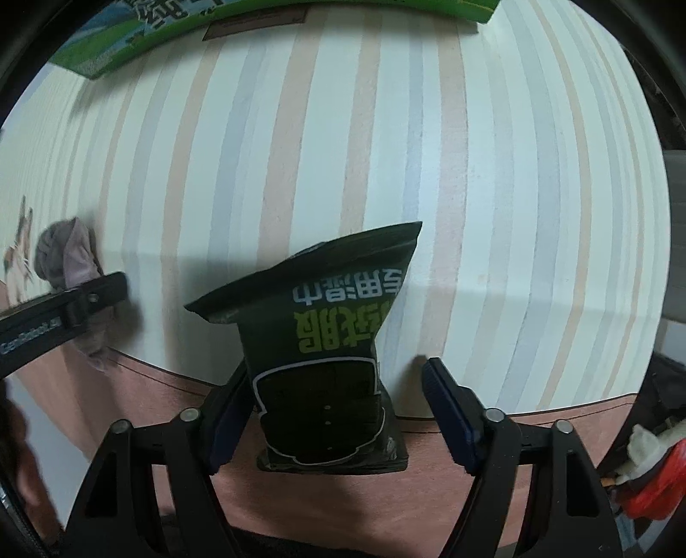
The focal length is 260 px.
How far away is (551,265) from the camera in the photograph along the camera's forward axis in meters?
0.11

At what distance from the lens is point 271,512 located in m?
0.16

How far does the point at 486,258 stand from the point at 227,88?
0.17m

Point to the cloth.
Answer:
[69,257]

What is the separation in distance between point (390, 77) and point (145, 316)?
20.1 cm

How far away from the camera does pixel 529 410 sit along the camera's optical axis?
13.1cm

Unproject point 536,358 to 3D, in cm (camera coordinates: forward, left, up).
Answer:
(12.4, -11.7, -4.1)

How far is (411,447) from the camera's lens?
140 mm

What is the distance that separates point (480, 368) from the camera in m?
0.13

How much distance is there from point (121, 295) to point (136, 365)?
0.05 meters

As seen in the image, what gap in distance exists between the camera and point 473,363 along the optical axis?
0.13 meters

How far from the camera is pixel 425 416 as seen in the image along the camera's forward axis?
0.14 metres

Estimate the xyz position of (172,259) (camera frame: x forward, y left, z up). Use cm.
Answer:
(12.7, 9.6, 1.8)

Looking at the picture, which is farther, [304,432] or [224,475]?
[224,475]

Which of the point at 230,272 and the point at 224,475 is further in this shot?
the point at 224,475

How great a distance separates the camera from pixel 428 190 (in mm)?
114

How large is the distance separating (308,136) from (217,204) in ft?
0.19

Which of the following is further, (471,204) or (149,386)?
(149,386)
